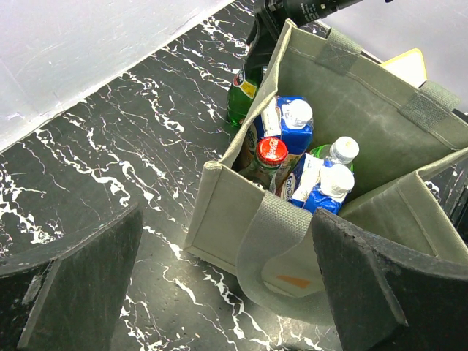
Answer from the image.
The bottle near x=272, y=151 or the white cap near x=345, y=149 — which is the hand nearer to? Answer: the bottle
